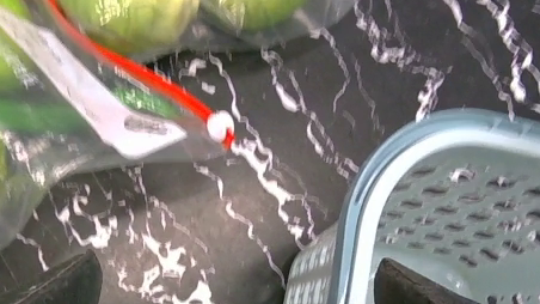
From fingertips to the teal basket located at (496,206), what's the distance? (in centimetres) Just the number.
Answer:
18.6
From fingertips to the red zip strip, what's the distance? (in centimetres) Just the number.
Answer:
18.7
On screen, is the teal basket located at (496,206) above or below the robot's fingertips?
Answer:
above
